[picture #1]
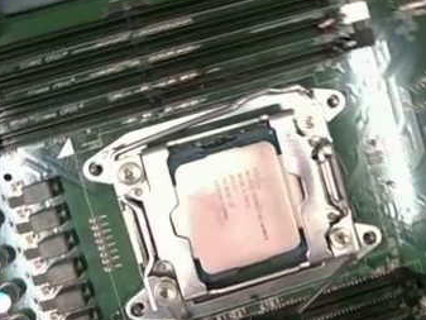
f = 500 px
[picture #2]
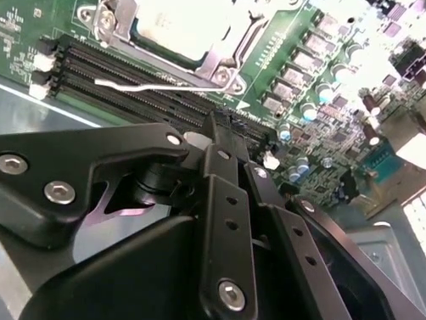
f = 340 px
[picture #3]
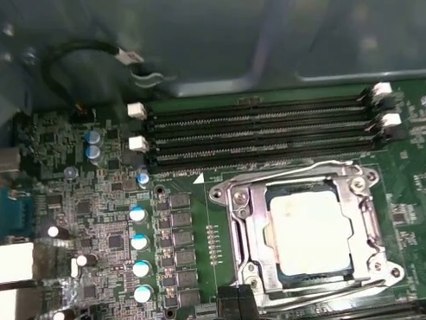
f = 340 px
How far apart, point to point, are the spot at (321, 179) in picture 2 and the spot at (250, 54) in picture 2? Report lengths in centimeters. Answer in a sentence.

In the real scene, the spot at (321, 179) in picture 2 and the spot at (250, 54) in picture 2 are separated by 11.0 centimeters, point to point.

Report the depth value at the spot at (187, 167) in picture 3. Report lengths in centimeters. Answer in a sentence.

In camera coordinates, the spot at (187, 167) in picture 3 has a depth of 19.9 centimeters.

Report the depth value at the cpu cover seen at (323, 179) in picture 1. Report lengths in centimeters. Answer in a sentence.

The distance between the lens and the cpu cover seen at (323, 179) in picture 1 is 19.0 centimeters.

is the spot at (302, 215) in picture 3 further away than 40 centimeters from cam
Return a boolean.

False

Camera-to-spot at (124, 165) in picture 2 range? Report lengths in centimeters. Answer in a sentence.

The distance between the lens and the spot at (124, 165) in picture 2 is 9.4 centimeters.

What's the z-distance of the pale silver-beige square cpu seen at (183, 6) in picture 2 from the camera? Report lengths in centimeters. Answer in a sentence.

Relative to the camera, the pale silver-beige square cpu seen at (183, 6) in picture 2 sits at a depth of 16.5 centimeters.

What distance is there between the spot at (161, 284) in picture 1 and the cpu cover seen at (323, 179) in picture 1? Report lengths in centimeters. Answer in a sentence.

The cpu cover seen at (323, 179) in picture 1 lies at a distance from the spot at (161, 284) in picture 1 of about 7.2 centimeters.

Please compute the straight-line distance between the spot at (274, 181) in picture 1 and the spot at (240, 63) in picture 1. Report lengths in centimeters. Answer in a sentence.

The vector from the spot at (274, 181) in picture 1 to the spot at (240, 63) in picture 1 has a length of 4.6 centimeters.

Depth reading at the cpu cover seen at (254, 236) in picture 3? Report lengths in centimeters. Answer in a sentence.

The depth of the cpu cover seen at (254, 236) in picture 3 is 18.6 centimeters.

